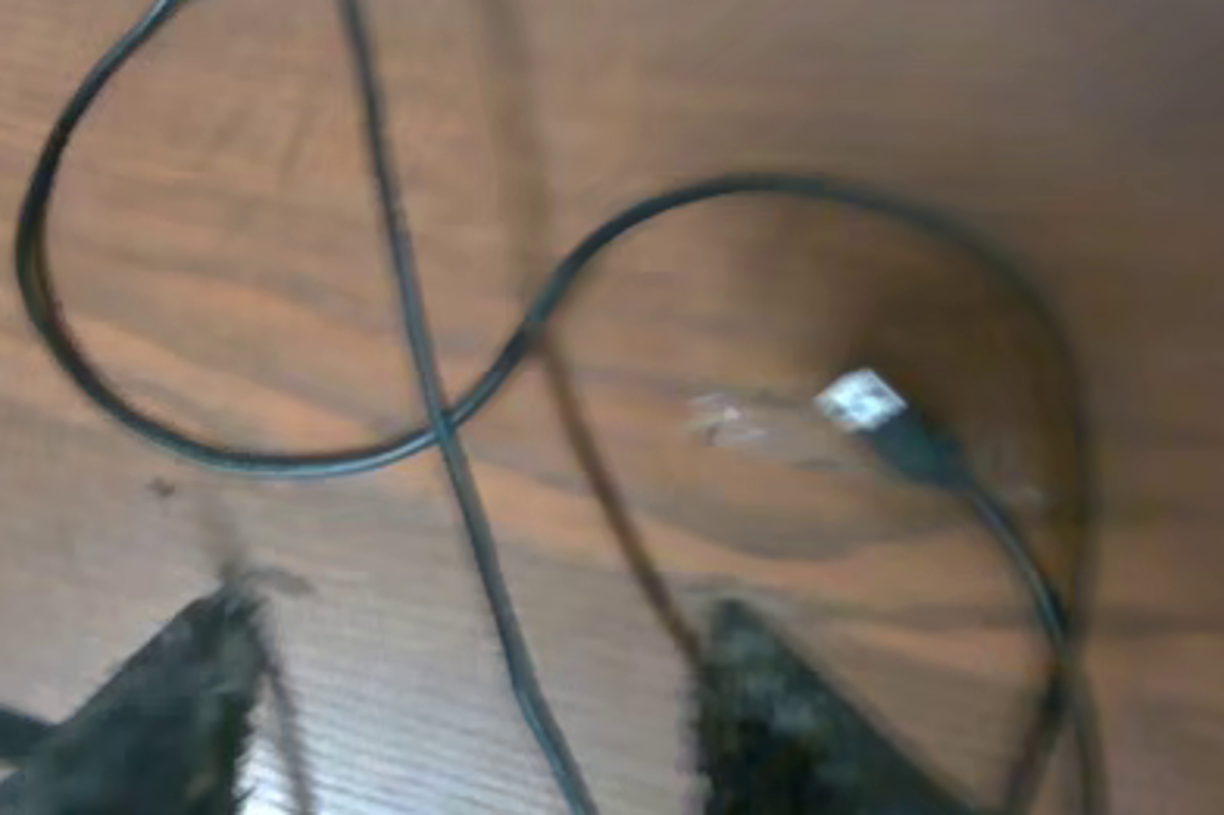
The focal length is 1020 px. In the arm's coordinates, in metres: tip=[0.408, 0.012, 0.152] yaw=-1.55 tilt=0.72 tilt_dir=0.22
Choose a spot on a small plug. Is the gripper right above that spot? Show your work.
Small plug: at (869, 407)
Where the gripper would land: (577, 652)
Gap right in the picture ~ 0.073 m
Gap up in the picture ~ 0.058 m
Picture right, in the arm's axes = (cos(yaw), sin(yaw)) = (cos(-1.55), sin(-1.55)) = (0.021, -1.000)
Picture up, in the arm's axes = (-sin(yaw), cos(yaw)) = (1.000, 0.021)
Move = gap right * picture right + gap up * picture up = 0.073 * (0.021, -1.000) + 0.058 * (1.000, 0.021) = (0.060, -0.072) m
New position = tip + move = (0.408, 0.012) + (0.060, -0.072) = (0.468, -0.060) m
Distance to move = sqrt(0.060**2 + (-0.072)**2) = 0.094 m
Lined up (within 0.02 m)? 0.094 >= 0.02, so no
